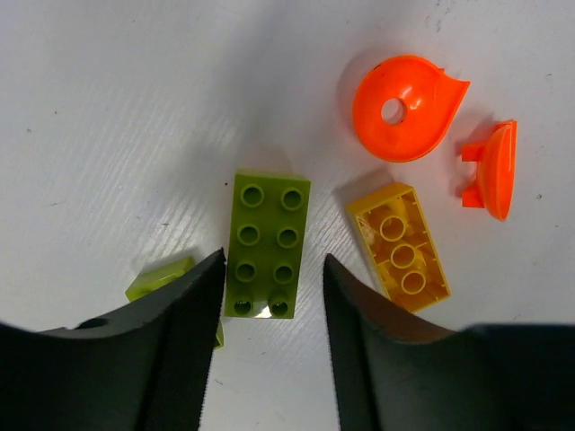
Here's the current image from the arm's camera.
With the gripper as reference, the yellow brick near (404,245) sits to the right.
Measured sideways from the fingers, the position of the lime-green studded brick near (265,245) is 0.1 inches to the left.
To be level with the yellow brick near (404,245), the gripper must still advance 0.7 inches.
